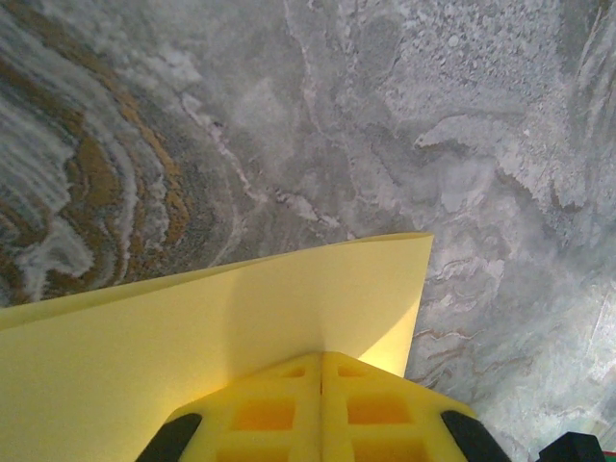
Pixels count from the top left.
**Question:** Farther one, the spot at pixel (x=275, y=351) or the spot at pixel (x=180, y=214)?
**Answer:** The spot at pixel (x=275, y=351)

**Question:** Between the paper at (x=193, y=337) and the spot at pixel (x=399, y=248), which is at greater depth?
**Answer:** The spot at pixel (x=399, y=248)

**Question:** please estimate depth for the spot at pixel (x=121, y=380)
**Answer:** 64mm

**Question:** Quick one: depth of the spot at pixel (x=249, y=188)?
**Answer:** 68mm

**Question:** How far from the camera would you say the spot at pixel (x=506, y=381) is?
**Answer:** 176mm

